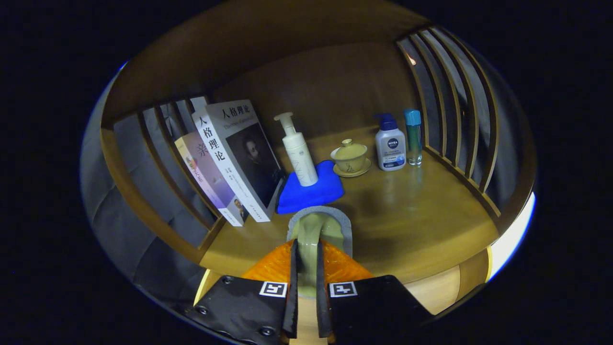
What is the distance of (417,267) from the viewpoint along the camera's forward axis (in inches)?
4.96

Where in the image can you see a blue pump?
(390, 143)

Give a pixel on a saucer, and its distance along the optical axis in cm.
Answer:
[355,174], 31.9 cm

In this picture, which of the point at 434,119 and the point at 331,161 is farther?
the point at 331,161

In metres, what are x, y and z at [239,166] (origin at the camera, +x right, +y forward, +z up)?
(-0.117, 0.239, 0.022)

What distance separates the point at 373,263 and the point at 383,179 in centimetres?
19.5

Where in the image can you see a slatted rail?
(455, 110)

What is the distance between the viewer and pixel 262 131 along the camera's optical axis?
0.346 m

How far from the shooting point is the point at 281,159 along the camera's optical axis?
0.410 meters

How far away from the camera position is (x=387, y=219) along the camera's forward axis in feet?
0.695

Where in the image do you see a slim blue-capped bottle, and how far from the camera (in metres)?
[414,136], 0.260 metres

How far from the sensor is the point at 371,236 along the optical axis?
0.196 m

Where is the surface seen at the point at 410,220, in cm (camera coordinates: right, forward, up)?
(14.8, 19.3, -7.0)

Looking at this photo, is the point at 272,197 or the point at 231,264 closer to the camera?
the point at 231,264

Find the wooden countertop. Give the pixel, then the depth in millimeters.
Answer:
(412,215), 198 millimeters

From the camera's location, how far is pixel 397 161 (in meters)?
0.291

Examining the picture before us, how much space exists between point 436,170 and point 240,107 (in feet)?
1.433

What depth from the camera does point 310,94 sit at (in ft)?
1.030

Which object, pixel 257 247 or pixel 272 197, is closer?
pixel 257 247

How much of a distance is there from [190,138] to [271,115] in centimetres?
21.1

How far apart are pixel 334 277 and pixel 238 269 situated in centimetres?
21.3

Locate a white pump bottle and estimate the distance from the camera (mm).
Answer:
(299, 153), 300 mm

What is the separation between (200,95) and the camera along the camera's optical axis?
28.3 centimetres
